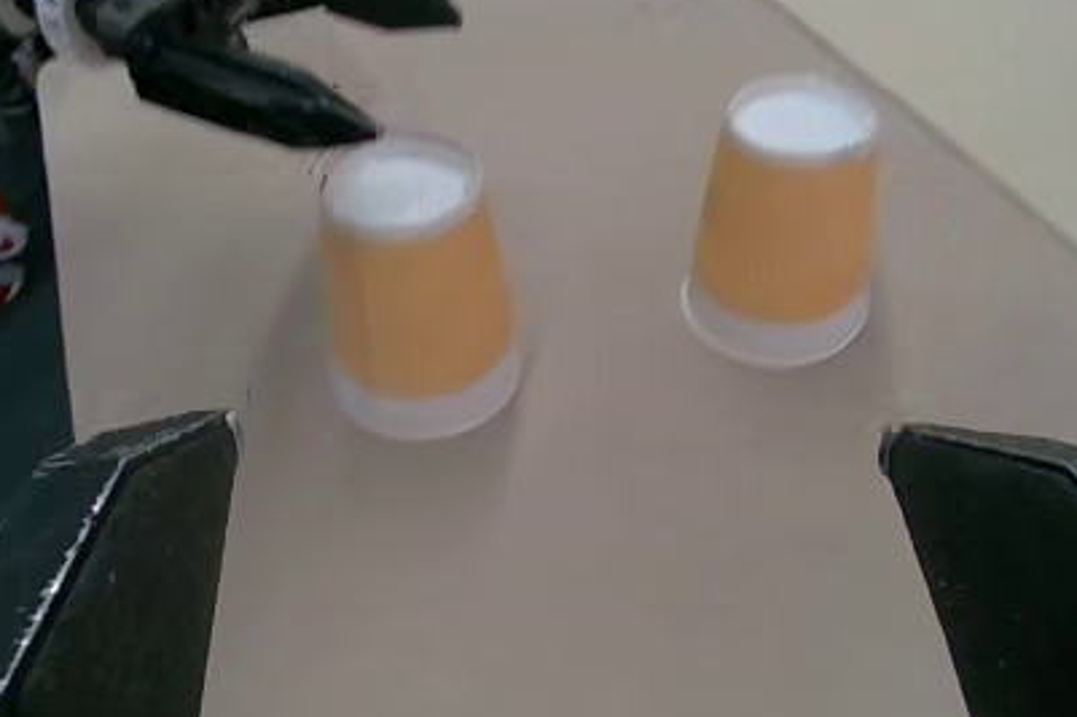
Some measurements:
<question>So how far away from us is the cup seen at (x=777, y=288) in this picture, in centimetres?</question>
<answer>37.8cm</answer>
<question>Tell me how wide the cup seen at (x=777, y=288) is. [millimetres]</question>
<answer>58mm</answer>
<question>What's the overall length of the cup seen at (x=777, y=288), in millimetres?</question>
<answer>103mm</answer>
